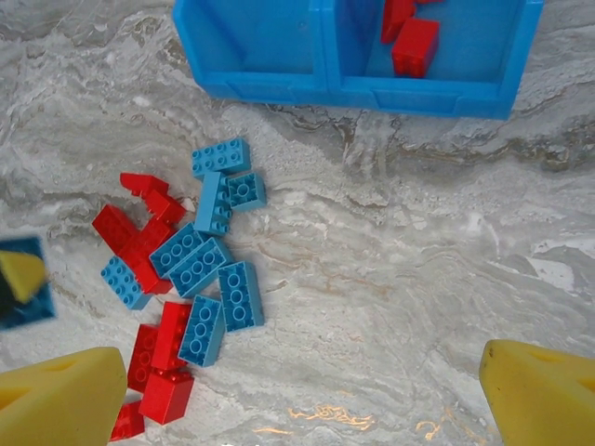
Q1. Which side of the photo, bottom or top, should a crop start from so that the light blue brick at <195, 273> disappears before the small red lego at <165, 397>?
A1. Top.

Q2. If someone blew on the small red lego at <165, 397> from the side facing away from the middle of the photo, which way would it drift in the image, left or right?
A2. Right.

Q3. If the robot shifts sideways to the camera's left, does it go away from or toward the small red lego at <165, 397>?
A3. Toward.

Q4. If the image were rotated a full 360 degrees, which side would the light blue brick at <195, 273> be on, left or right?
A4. Left.

